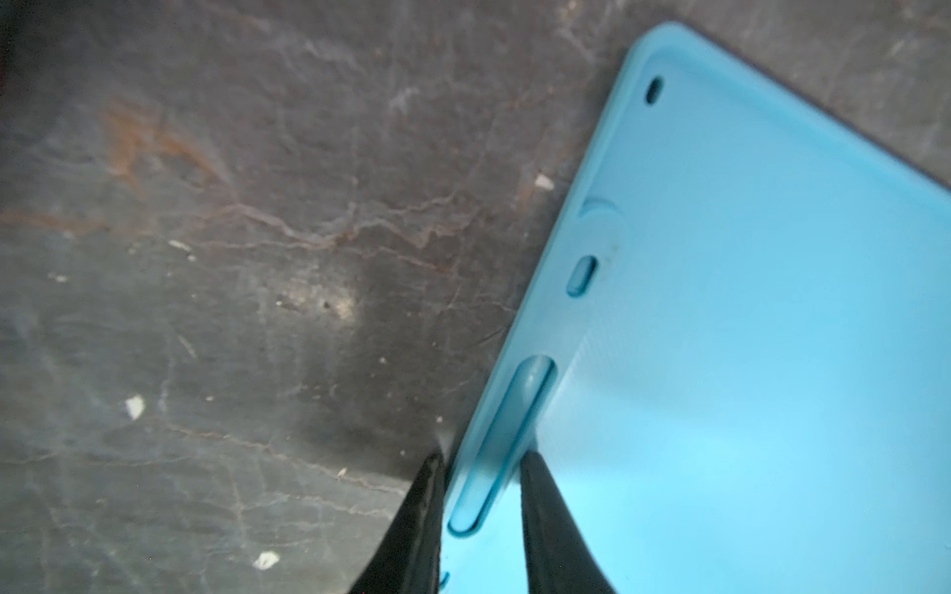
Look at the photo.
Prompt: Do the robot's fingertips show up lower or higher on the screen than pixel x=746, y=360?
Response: In the shot, the robot's fingertips appear lower than pixel x=746, y=360.

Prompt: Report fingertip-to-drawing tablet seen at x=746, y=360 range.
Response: It measures 7.7 cm.

